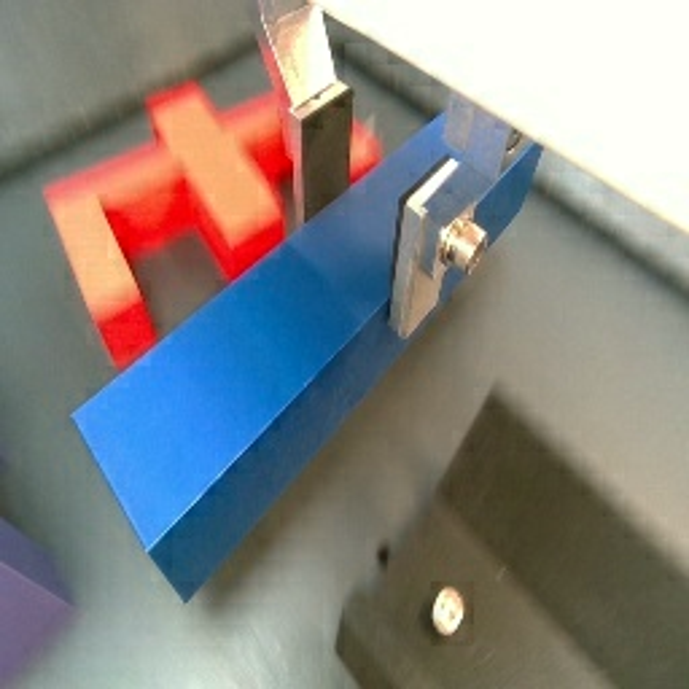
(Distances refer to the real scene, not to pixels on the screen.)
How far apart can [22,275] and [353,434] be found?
185 mm

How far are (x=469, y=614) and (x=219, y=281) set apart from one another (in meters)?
0.166

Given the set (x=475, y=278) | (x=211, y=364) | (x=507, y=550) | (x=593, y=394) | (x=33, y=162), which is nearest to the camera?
(x=211, y=364)

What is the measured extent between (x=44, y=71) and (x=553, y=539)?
333mm

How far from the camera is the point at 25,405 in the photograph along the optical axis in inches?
7.30

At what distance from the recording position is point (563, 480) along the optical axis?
0.146m

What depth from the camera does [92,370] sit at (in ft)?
0.641

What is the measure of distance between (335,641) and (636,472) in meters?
0.143

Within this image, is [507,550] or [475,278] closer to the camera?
[507,550]

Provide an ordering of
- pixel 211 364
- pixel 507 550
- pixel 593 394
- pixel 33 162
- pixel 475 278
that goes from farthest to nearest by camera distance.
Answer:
pixel 33 162
pixel 475 278
pixel 593 394
pixel 507 550
pixel 211 364

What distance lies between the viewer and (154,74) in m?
0.298

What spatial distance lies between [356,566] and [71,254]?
16.0cm

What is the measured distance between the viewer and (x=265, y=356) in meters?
0.135

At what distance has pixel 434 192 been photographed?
0.123m

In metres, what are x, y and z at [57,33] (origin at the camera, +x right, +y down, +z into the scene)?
(-0.174, -0.147, 0.261)

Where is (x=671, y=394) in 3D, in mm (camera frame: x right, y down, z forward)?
(165, 17, 206)

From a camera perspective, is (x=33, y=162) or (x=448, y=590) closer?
(x=448, y=590)

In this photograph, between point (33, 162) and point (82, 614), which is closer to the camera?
point (82, 614)

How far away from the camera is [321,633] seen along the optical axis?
5.91 inches

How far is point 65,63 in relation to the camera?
0.265 metres

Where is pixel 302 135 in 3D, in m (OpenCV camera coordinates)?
(-0.012, -0.055, 0.145)

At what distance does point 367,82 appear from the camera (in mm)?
327

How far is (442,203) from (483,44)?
0.180 ft
